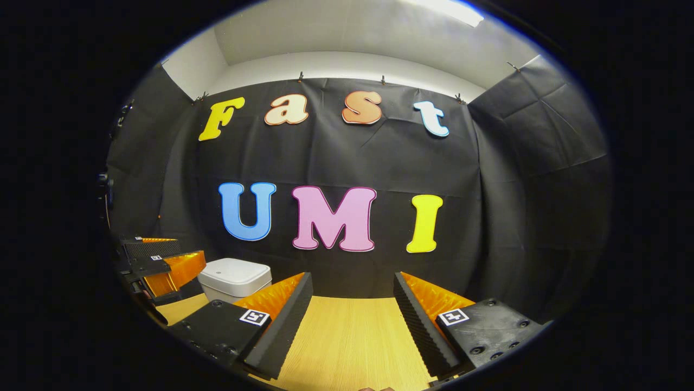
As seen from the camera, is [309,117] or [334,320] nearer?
[334,320]

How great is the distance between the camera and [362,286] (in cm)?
75.1

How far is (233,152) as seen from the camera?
0.708m

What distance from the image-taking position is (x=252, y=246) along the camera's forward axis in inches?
28.51

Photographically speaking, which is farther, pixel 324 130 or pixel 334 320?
pixel 324 130

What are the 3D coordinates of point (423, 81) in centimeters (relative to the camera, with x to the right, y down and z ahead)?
(52.4, -94.9, 82.7)

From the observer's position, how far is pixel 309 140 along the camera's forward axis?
2.393 ft

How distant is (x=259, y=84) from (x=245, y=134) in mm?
434

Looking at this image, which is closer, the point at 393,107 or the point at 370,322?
the point at 370,322

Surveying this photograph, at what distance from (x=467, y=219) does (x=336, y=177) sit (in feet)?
2.347

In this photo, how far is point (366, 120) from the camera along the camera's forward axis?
0.751 metres

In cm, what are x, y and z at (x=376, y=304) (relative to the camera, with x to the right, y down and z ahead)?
(13.4, 58.1, 69.4)

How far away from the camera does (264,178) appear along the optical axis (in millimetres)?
718

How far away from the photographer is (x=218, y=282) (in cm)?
31.6

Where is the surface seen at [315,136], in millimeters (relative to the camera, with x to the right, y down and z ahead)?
(-155, -338, 730)

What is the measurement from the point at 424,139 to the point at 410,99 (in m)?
0.302

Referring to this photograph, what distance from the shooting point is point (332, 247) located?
736 millimetres

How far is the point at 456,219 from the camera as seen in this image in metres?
0.743

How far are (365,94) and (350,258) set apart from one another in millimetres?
954

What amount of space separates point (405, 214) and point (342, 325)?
613 mm

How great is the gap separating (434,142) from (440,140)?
0.163ft
